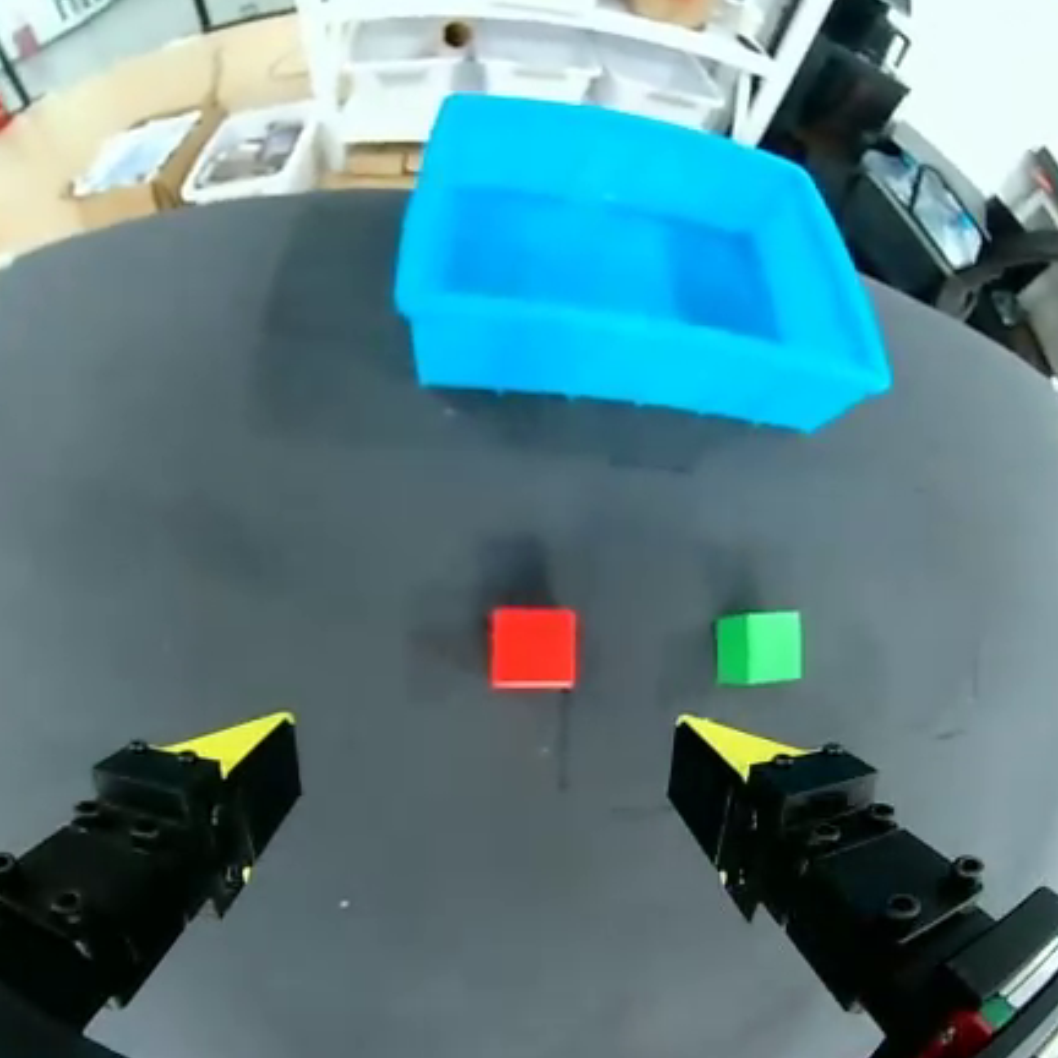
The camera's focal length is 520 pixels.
Q1. After turning the printed photo 360 degrees, which side of the green cube near (757, 645) is the red cube near (535, 645) on, right or left?
A1. left

Q2. Suppose the camera faces due south. Is the red cube near (535, 645) on the east or west side of the green cube near (757, 645)?
A2. east

